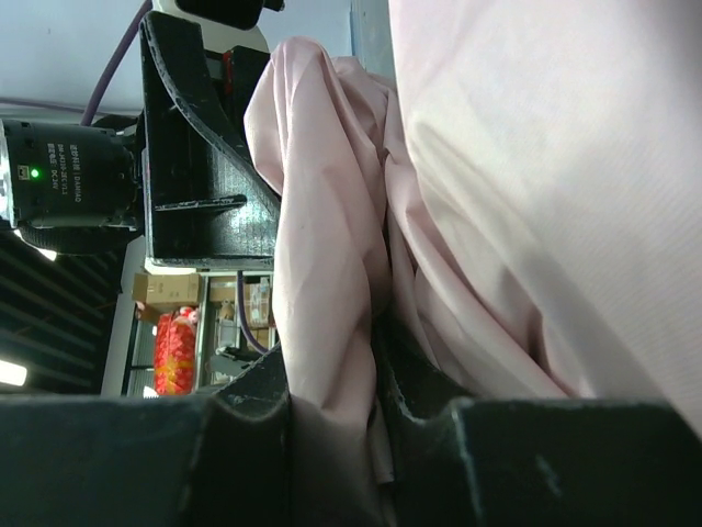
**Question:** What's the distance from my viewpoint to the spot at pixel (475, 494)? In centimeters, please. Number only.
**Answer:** 3.0

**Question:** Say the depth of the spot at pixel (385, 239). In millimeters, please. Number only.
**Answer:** 110

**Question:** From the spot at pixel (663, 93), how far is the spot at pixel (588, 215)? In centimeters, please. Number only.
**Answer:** 2.3

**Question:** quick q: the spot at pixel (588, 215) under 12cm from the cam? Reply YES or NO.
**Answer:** YES

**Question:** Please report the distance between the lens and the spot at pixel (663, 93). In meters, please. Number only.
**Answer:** 0.063

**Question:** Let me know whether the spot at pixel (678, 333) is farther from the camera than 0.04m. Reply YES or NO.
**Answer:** YES

